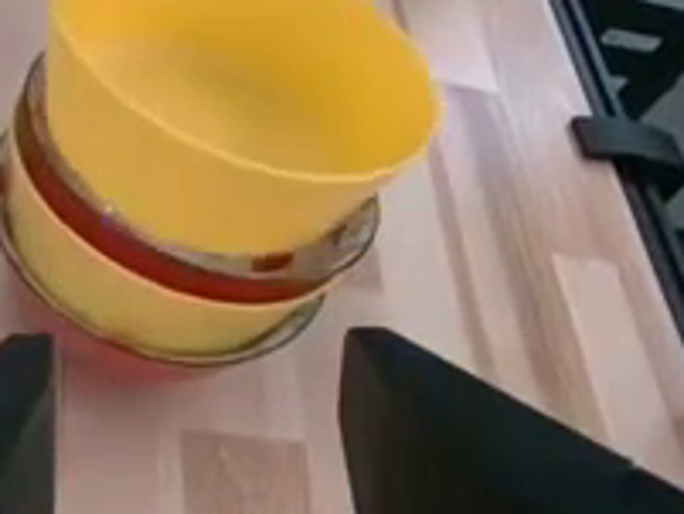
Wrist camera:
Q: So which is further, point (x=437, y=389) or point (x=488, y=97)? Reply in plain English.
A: The farther one is point (x=488, y=97).
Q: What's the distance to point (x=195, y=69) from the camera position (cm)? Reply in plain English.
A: Close to 36 cm.
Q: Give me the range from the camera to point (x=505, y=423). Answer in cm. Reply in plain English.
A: Maybe 9 cm.
